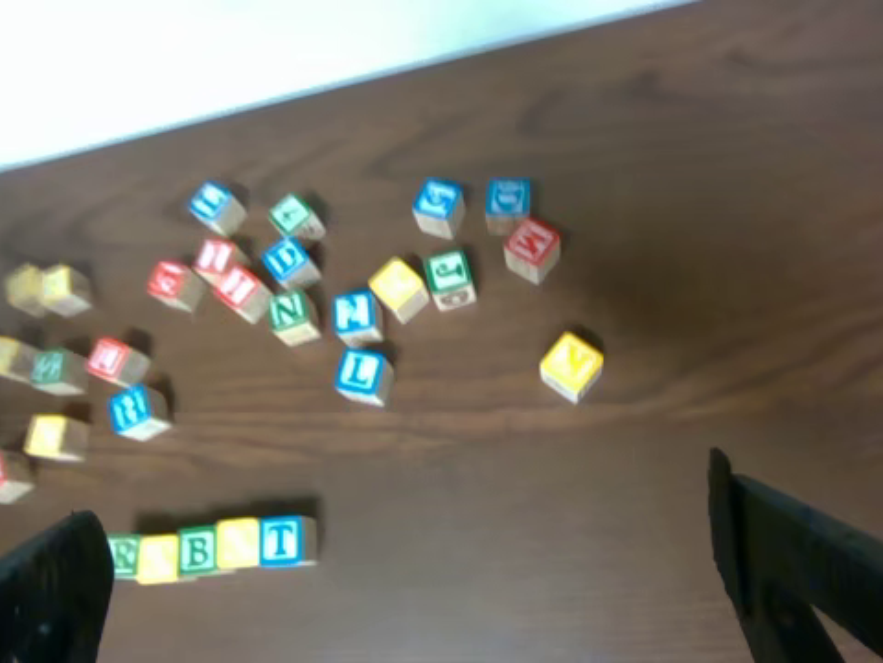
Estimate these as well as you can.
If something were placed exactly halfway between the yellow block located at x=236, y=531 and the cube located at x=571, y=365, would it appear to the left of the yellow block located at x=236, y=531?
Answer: no
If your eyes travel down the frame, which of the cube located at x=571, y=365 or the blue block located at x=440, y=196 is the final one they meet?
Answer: the cube
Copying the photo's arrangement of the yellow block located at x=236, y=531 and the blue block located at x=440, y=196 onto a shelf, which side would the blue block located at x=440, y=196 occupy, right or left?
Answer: right
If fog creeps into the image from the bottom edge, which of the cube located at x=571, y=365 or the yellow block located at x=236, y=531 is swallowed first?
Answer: the yellow block
